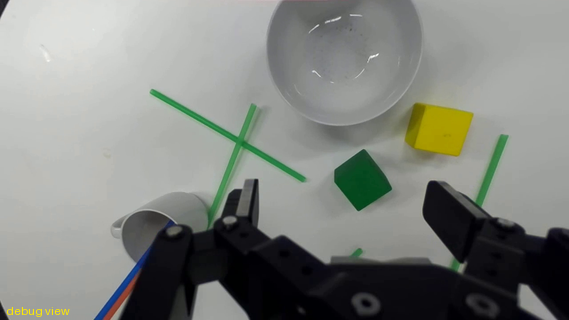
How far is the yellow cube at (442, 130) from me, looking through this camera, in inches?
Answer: 13.1 inches.
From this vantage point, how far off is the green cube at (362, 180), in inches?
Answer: 14.2 inches.
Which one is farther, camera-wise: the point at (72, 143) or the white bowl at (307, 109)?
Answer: The point at (72, 143).
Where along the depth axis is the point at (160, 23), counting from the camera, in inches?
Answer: 16.0 inches.
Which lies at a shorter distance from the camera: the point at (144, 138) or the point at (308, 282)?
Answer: The point at (308, 282).
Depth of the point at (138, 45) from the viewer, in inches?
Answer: 16.5 inches.
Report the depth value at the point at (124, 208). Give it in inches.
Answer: 19.4 inches.
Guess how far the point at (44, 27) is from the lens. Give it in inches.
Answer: 17.3 inches.
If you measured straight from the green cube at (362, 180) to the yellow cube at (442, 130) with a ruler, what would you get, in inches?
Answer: 4.0 inches.
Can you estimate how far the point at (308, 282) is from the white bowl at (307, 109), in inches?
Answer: 10.9 inches.
